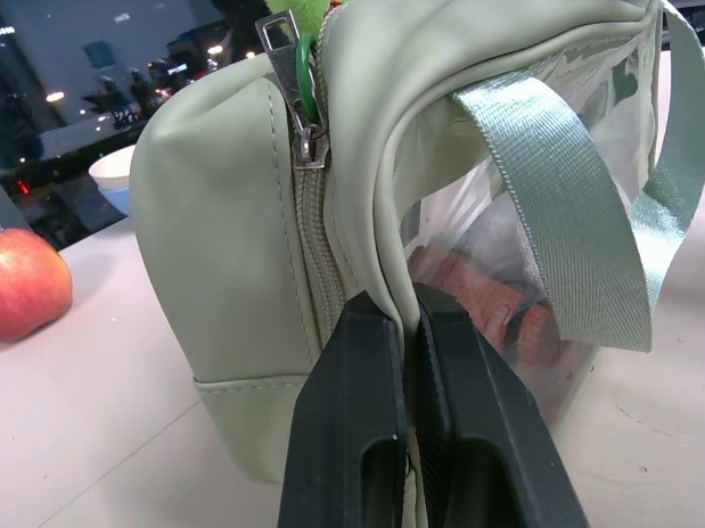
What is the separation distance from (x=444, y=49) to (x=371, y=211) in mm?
37

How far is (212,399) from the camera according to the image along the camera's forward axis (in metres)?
0.14

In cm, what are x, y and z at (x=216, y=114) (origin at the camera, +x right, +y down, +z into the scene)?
(-3.2, -3.6, 10.7)

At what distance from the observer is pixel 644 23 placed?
0.401 ft

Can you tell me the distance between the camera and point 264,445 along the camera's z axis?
0.14 m

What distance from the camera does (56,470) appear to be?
0.781ft

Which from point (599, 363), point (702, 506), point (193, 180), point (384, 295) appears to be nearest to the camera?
point (384, 295)

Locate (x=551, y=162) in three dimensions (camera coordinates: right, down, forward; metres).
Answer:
(0.038, -0.020, 0.085)

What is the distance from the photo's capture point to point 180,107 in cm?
11.4

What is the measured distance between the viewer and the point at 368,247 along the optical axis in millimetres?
76

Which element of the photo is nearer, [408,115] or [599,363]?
[408,115]

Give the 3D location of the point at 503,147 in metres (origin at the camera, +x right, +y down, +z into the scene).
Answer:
(0.028, -0.022, 0.084)

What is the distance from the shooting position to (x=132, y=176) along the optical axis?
0.12 m

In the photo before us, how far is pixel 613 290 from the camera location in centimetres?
9.6

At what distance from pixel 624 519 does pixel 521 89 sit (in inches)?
5.90

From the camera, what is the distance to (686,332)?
20.7 cm

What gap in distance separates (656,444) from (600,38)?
149 mm

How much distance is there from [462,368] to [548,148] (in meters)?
0.05

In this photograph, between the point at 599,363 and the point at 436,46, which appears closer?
the point at 436,46

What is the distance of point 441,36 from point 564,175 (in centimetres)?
3.6

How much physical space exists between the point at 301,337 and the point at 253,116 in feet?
0.18

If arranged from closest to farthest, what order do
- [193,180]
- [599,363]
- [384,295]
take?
[384,295] < [193,180] < [599,363]
